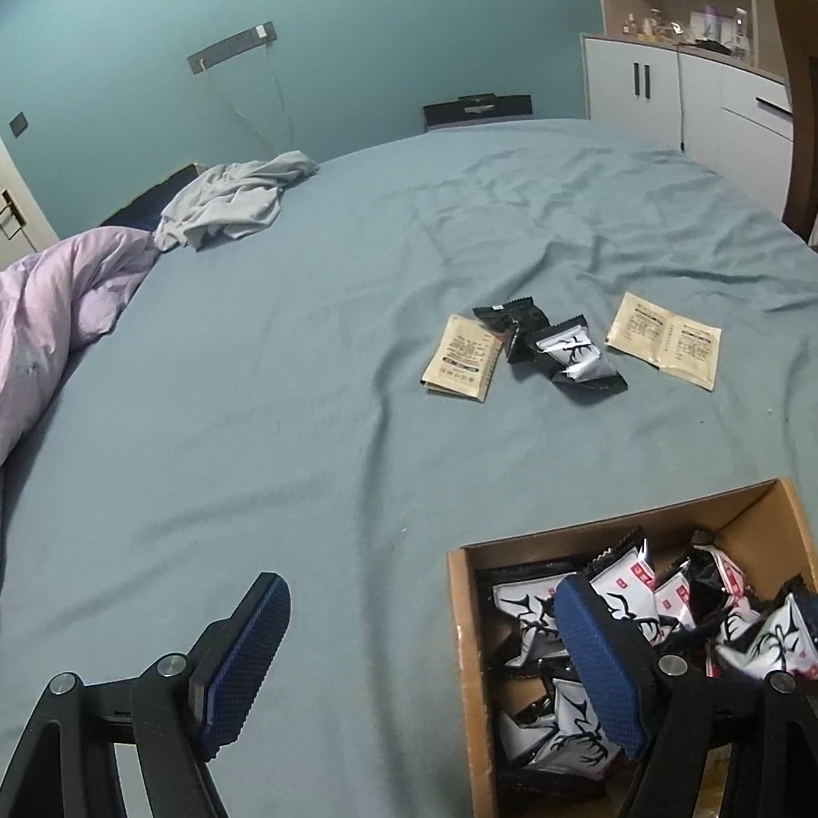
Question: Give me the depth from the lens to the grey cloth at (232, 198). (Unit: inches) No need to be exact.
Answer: About 22 inches from the camera.

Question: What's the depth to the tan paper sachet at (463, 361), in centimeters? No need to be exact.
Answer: The camera is 30 centimeters from the tan paper sachet at (463, 361).

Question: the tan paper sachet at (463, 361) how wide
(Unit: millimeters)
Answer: roughly 45 millimeters

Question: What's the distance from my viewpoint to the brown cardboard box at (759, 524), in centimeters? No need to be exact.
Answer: About 17 centimeters from the camera.

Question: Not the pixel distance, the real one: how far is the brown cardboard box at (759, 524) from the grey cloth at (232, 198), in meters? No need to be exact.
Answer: Roughly 0.80 meters.

